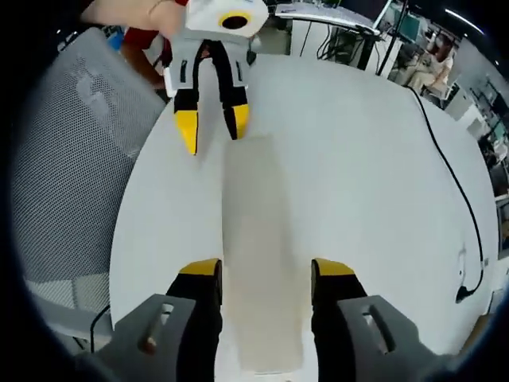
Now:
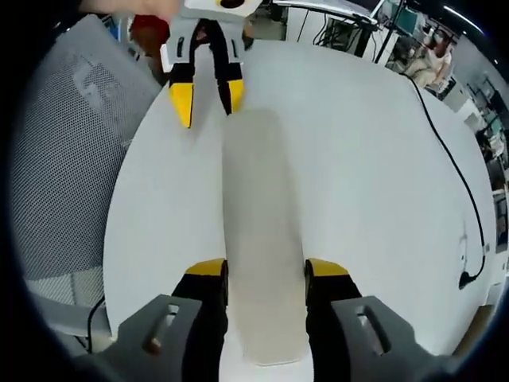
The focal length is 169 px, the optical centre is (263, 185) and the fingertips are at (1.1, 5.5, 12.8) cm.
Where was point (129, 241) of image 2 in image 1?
[135, 250]
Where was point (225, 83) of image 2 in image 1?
[230, 108]
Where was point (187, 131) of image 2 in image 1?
[193, 157]
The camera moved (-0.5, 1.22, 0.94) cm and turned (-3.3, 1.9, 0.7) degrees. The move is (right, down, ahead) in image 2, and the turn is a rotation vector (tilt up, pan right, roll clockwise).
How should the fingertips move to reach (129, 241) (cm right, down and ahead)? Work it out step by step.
In image 1: (135, 250)
Lens distortion: too large to triangulate
Depth by eye ~ 13.9 cm
Right of the camera ~ -15.3 cm
Down from the camera ~ 6.3 cm
From the fingertips = (right, down, depth) - fingertips = (-15.3, 6.3, 13.9) - (1.1, 5.5, 12.8) = (-16.4, 0.8, 1.1) cm
Between the fingers? no
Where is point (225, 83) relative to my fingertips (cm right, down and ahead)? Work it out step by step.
In image 1: (230, 108)
Lens distortion: too large to triangulate
Depth by eye ~ 16.2 cm
Right of the camera ~ -4.3 cm
Down from the camera ~ -11.6 cm
From the fingertips = (right, down, depth) - fingertips = (-4.3, -11.6, 16.2) - (1.1, 5.5, 12.8) = (-5.4, -17.1, 3.4) cm
Between the fingers? no
